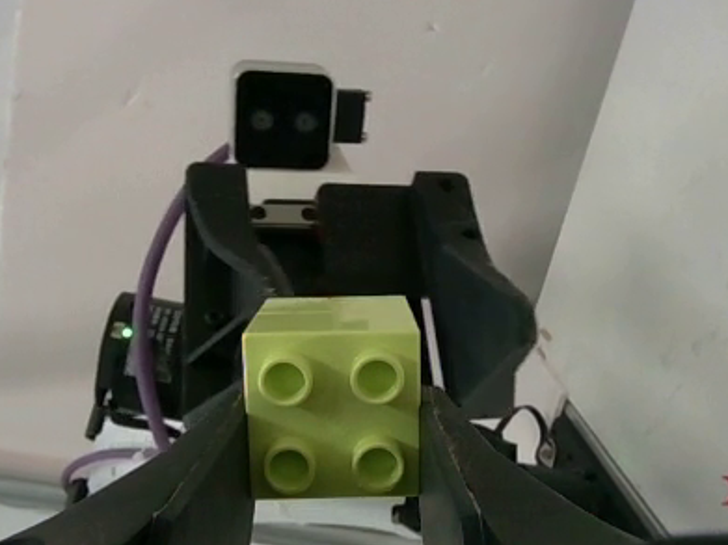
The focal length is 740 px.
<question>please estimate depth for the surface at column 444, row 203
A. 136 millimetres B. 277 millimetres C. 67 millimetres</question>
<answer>B</answer>
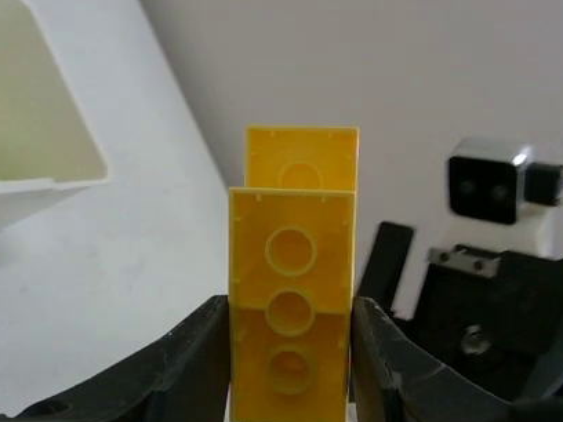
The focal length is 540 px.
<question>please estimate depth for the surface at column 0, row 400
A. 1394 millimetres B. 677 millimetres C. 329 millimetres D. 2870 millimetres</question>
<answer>C</answer>
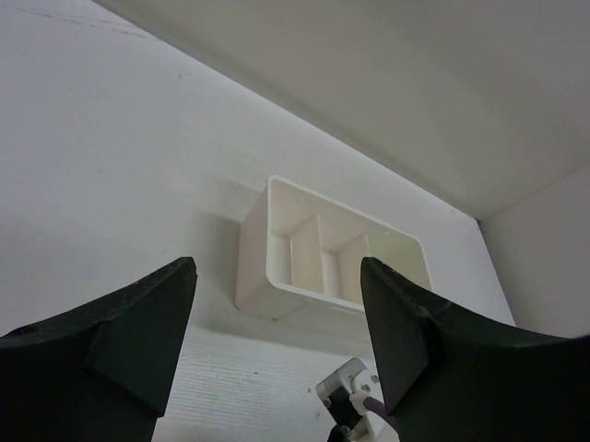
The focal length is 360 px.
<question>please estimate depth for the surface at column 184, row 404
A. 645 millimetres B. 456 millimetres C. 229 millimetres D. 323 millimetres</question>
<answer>D</answer>
